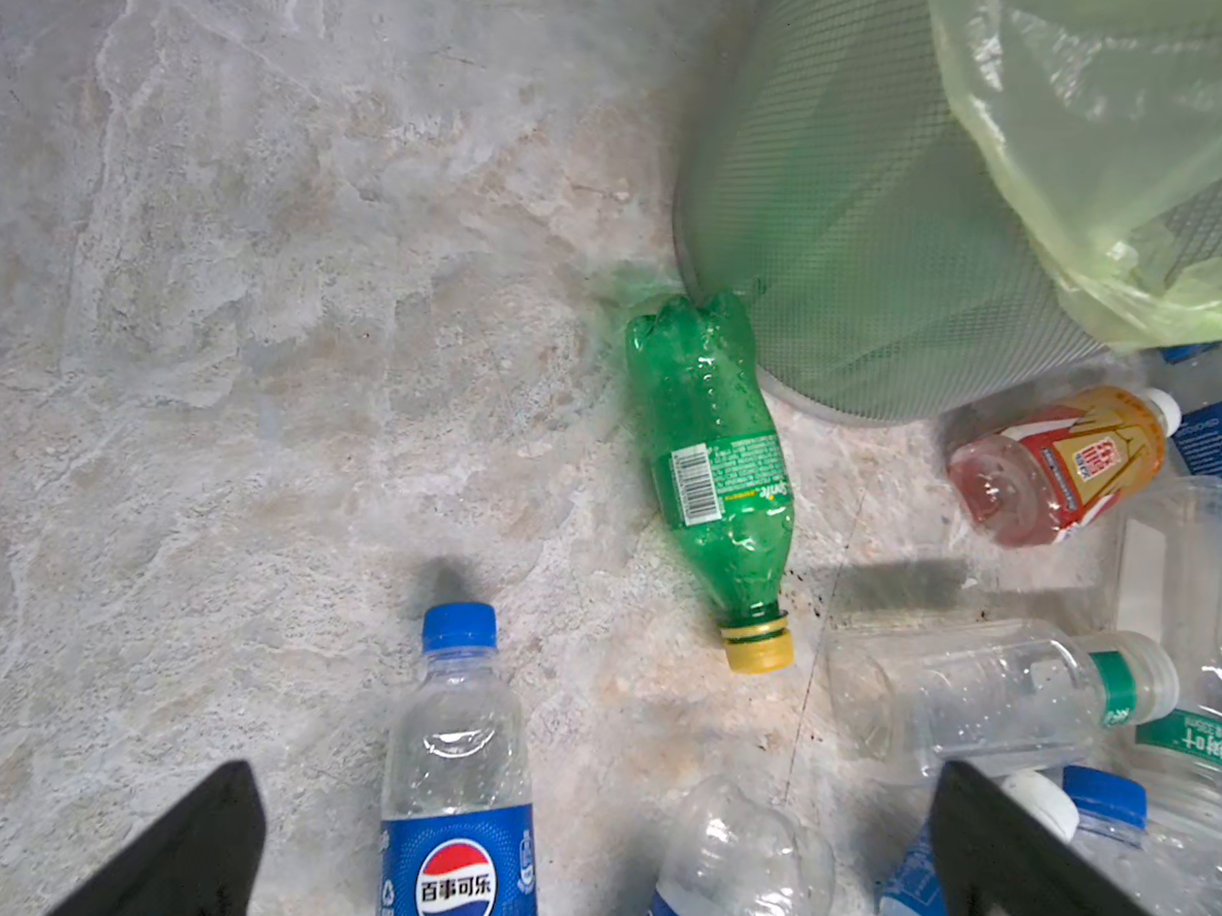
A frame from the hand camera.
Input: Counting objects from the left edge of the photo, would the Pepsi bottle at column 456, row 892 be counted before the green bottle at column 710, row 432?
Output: Yes
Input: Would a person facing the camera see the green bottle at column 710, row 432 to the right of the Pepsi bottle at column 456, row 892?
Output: No
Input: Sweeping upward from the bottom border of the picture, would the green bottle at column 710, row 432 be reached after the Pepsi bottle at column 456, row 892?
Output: Yes
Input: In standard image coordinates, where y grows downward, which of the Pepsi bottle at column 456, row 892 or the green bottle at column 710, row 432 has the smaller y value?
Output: The green bottle
